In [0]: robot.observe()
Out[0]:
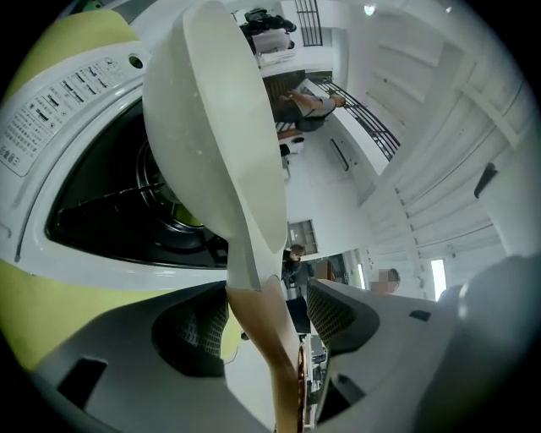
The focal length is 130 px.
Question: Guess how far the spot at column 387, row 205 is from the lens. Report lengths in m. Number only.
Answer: 2.08

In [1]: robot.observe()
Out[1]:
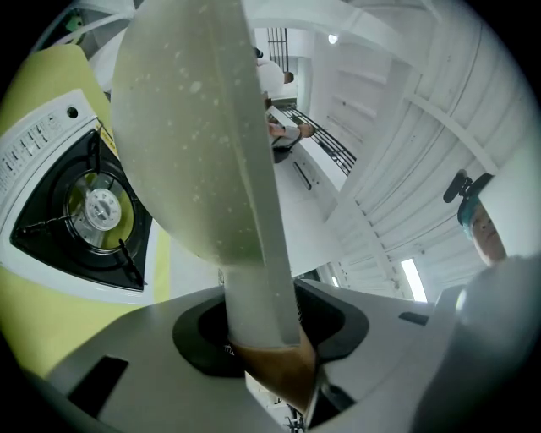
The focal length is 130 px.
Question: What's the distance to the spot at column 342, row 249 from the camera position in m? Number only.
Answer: 3.11

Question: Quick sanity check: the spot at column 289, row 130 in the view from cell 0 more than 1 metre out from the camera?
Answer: Yes

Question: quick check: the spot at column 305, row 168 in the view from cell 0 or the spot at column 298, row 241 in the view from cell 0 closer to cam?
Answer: spot at column 298, row 241 in the view from cell 0

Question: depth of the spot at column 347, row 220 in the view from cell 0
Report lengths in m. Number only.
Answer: 3.02

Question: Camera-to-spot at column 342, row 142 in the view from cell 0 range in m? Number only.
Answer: 3.11

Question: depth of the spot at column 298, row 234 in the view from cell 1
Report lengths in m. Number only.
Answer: 3.35

